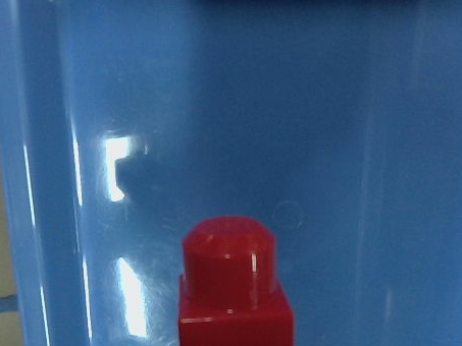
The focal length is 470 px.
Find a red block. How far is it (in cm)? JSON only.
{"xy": [236, 322], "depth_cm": 13.1}
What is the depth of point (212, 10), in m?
0.214
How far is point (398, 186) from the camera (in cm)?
24.3
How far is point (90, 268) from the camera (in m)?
0.245
